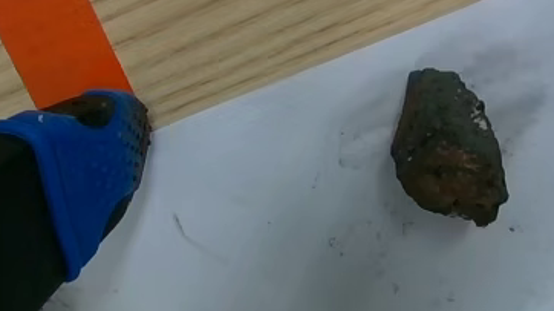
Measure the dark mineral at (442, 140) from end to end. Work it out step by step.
Actual size ≈ 2.8 cm
Edge pixels: (425, 70), (462, 217)
Size in the image = sqrt((462 - 425)^2 + (217 - 70)^2) = 152 px
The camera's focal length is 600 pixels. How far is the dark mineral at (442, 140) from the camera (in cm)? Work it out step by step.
Distance from the camera = focal length * actual size / size in the image = 600 * 2.8 / 152 = 11.1 cm
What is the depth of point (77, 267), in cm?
9.7
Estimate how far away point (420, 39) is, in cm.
11.8
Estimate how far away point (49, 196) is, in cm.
9.0
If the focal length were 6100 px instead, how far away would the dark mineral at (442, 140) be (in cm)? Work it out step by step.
Distance from the camera = focal length * actual size / size in the image = 6100 * 2.8 / 152 = 112.4 cm
